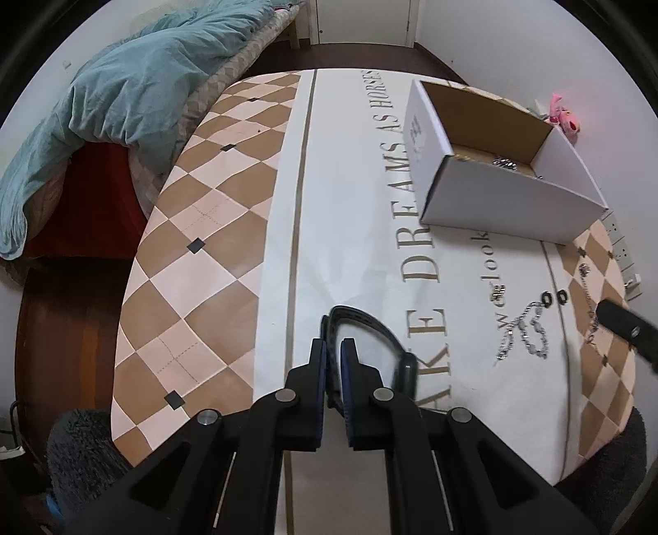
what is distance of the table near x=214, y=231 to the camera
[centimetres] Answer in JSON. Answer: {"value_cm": 18.5}
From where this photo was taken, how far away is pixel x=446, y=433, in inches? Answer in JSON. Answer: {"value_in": 2.4}
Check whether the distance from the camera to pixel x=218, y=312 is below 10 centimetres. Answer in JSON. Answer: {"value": false}
